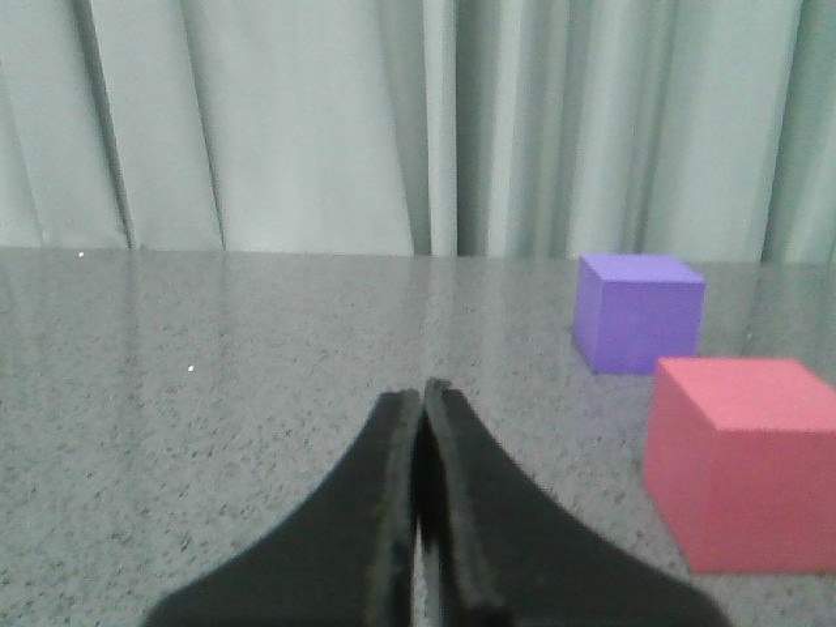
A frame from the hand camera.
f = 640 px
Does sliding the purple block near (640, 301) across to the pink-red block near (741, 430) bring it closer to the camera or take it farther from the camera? closer
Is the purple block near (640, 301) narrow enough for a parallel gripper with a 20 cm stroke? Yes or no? yes
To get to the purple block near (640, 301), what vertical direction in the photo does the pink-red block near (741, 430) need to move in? up
